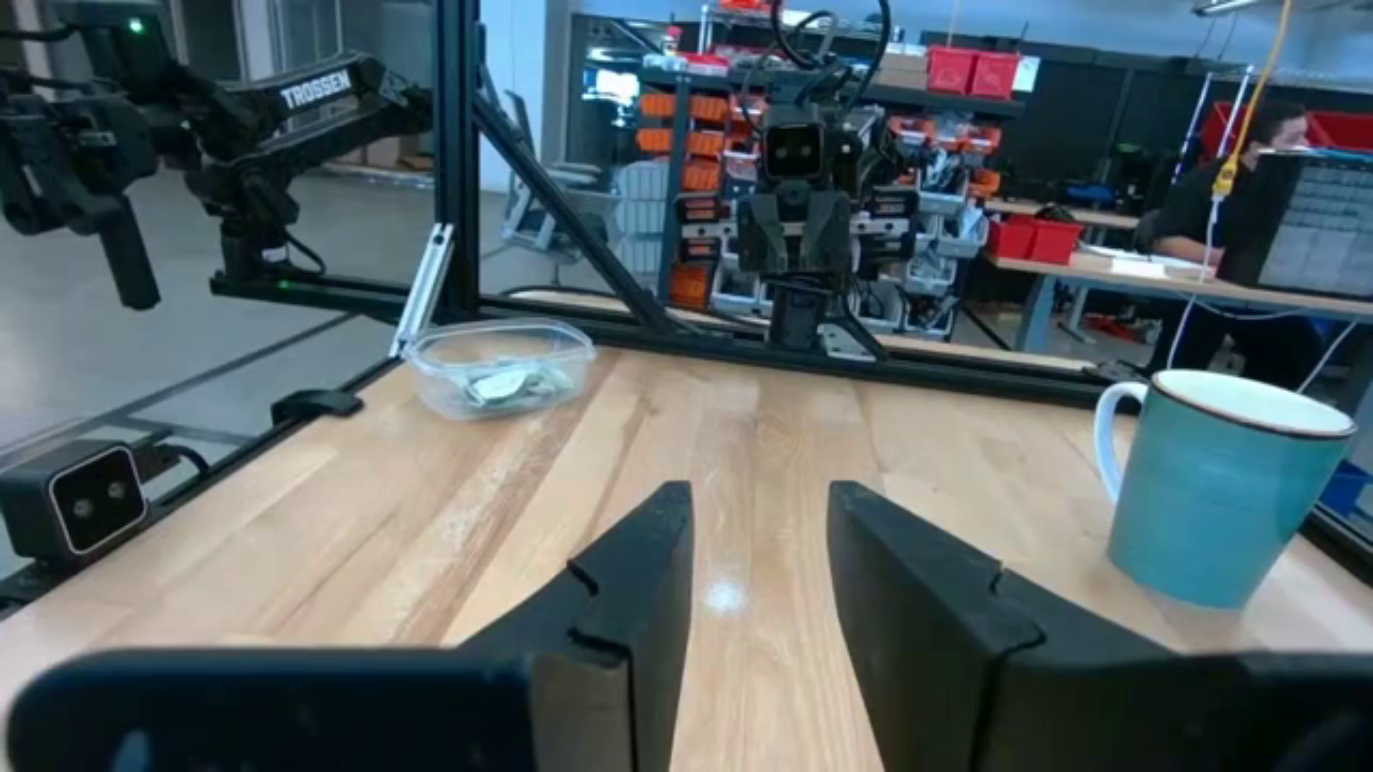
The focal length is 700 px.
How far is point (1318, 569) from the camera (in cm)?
45.5
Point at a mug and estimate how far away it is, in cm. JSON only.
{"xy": [1236, 451], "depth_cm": 36.3}
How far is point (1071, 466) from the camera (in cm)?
56.7
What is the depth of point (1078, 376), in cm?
74.2
